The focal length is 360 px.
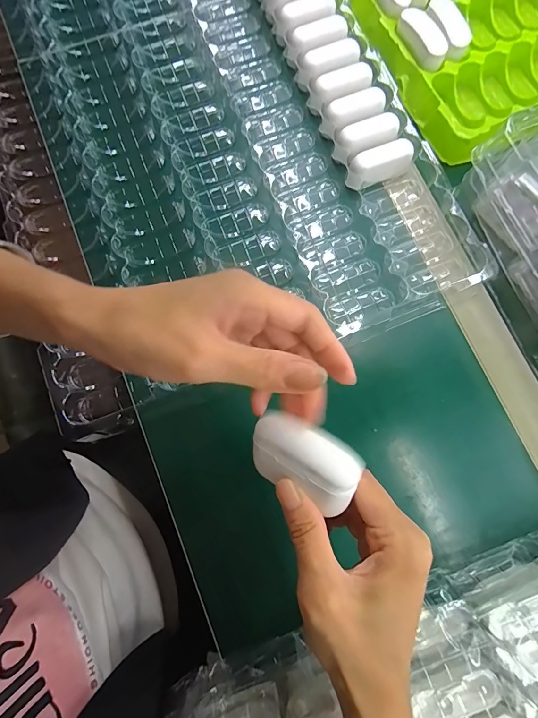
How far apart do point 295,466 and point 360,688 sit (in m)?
0.104

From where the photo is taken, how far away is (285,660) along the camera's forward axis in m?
0.264

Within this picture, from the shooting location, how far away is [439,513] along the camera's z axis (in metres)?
0.301

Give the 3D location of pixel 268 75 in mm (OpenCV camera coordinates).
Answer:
(0, -296, 373)

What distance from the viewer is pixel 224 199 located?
346 mm

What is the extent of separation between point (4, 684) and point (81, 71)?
50.7 cm

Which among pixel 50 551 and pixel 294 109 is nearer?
pixel 50 551

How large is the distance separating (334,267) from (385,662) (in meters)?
0.283

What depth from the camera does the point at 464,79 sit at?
366mm

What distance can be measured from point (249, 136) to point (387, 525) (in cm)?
36.6

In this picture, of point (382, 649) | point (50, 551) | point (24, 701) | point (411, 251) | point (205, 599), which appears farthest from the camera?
point (411, 251)

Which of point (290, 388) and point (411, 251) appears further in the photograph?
point (411, 251)

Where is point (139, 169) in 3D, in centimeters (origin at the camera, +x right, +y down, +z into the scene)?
(-12.7, -18.6, 35.1)

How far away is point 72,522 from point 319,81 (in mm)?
454

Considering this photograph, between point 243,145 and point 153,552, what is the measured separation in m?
0.441

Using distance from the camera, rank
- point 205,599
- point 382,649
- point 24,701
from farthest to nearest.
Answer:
point 205,599
point 24,701
point 382,649

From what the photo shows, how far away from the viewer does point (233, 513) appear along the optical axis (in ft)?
1.070

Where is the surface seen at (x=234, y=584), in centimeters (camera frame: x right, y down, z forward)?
(-2.9, 18.8, 29.9)

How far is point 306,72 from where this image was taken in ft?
1.157

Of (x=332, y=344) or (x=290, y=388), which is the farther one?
(x=332, y=344)

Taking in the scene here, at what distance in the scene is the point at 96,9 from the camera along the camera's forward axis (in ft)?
1.240

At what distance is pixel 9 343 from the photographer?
0.856 metres

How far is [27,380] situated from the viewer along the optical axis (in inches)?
34.63
